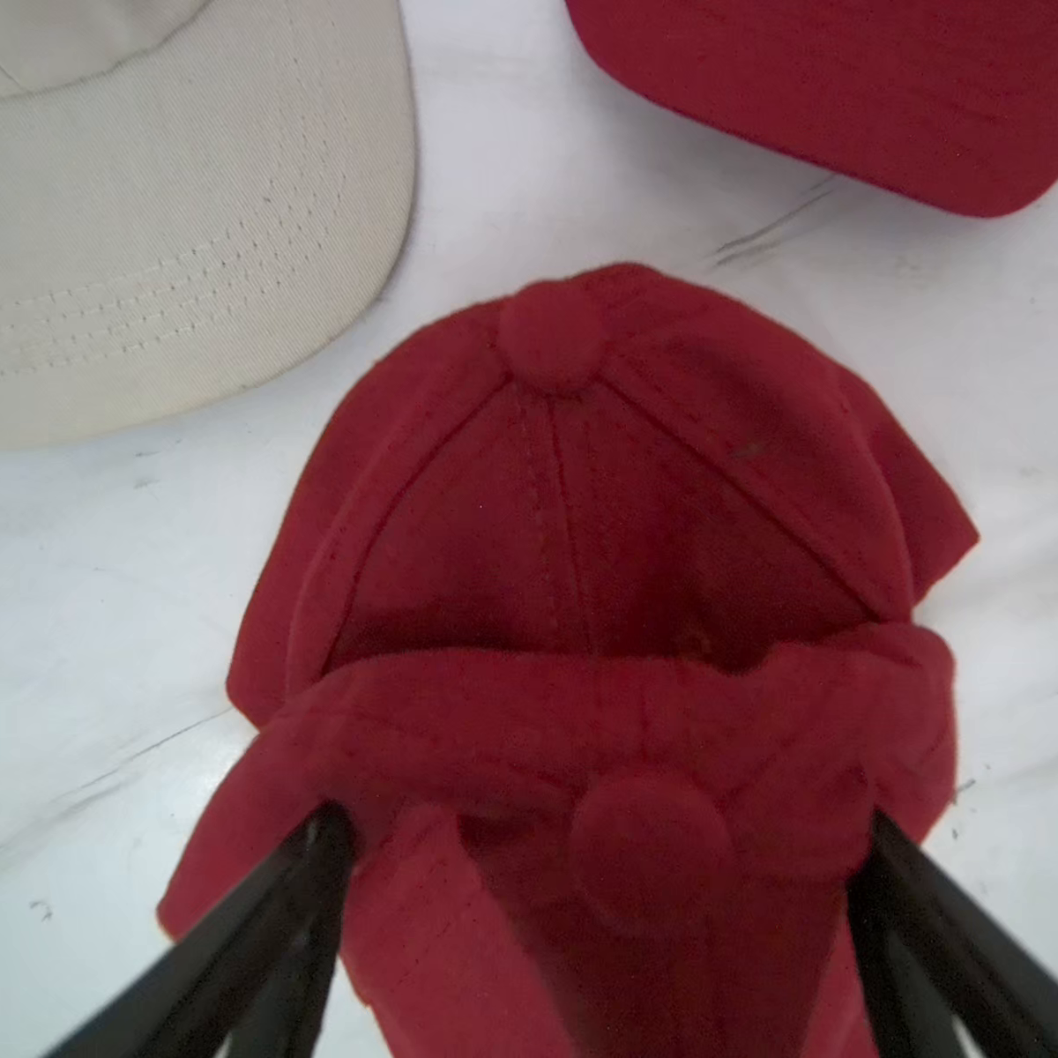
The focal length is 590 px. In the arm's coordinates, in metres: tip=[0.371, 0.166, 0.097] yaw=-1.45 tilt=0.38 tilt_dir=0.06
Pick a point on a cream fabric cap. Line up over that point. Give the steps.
Cream fabric cap: pixel (93, 200)
Spot straight below the gripper: (590, 663)
Offset right in the picture ~ -0.122 m
Offset up in the picture ~ 0.115 m
Picture right, in the arm's axes = (cos(yaw), sin(yaw)) = (cos(-1.45), sin(-1.45)) = (0.121, -0.993)
Picture up, in the arm's axes = (-sin(yaw), cos(yaw)) = (0.993, 0.121)
Move = offset right * picture right + offset up * picture up = -0.122 * (0.121, -0.993) + 0.115 * (0.993, 0.121) = (0.099, 0.135) m
Goal = tip + move = (0.371, 0.166) + (0.099, 0.135) = (0.470, 0.301) m
Distance to move = sqrt(0.099**2 + 0.135**2) = 0.167 m
Lined up before the move (within 0.02 m)? 0.167 >= 0.02, so no
